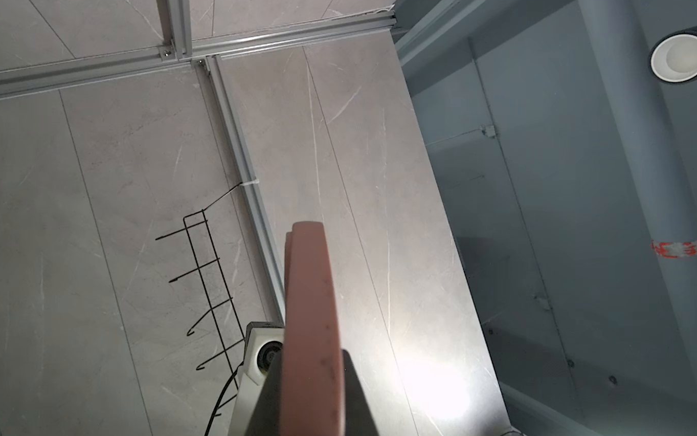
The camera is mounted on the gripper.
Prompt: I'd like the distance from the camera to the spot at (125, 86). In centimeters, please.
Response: Roughly 62.4 cm from the viewpoint.

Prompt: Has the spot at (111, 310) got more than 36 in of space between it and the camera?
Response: no

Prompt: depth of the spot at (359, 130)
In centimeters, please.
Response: 83.3 cm or so.

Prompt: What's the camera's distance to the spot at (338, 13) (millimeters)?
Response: 763 mm from the camera.

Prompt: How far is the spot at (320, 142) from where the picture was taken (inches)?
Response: Approximately 31.2 in.

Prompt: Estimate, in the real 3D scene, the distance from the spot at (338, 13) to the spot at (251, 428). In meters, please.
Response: approx 0.847 m

